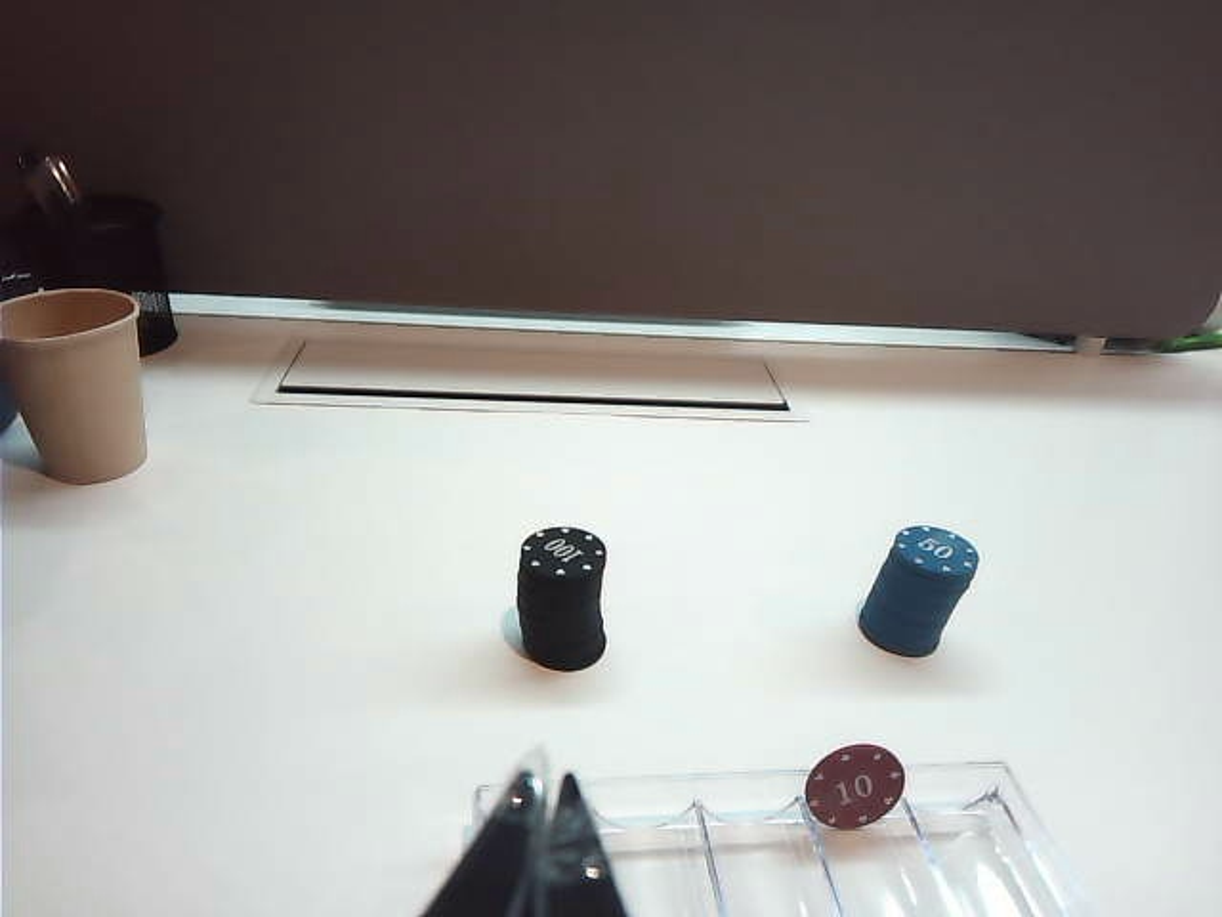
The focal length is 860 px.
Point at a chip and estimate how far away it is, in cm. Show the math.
Pixel: (854, 784)
Endpoints: (804, 787), (905, 787)
Size in the image = 905 - 804 = 101 px
True size ~ 3.9 cm
Depth = focal length * true size / size in the image = 860 * 3.9 / 101 = 33.2 cm
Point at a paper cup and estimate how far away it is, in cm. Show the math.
Pixel: (75, 383)
Endpoints: (66, 289), (78, 483)
Size in the image = sqrt((78 - 66)**2 + (483 - 289)**2) = 194 px
True size ~ 11.0 cm
Depth = focal length * true size / size in the image = 860 * 11.0 / 194 = 48.8 cm
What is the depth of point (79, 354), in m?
0.449
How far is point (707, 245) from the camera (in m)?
0.711
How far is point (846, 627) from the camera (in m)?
0.436
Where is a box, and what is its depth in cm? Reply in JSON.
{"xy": [955, 849], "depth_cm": 32.7}
